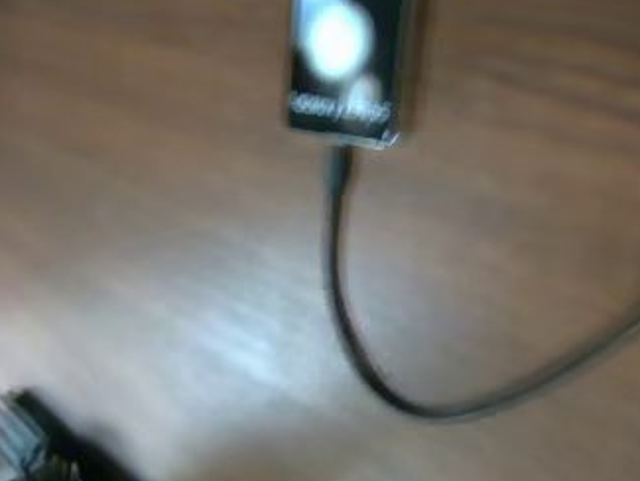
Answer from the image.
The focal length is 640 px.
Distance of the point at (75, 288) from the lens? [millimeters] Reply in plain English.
The z-distance from the camera to the point at (75, 288) is 510 mm.
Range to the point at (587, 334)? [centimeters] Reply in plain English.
The range from the camera to the point at (587, 334) is 22.9 cm.
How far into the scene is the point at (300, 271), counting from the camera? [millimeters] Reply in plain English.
Along the camera's viewing axis, the point at (300, 271) is 335 mm out.
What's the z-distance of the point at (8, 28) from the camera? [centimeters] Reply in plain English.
The estimated depth of the point at (8, 28) from the camera is 55.5 cm.
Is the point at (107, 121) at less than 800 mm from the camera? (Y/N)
Y.
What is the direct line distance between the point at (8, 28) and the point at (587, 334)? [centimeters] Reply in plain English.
The vector from the point at (8, 28) to the point at (587, 334) has a length of 52.0 cm.
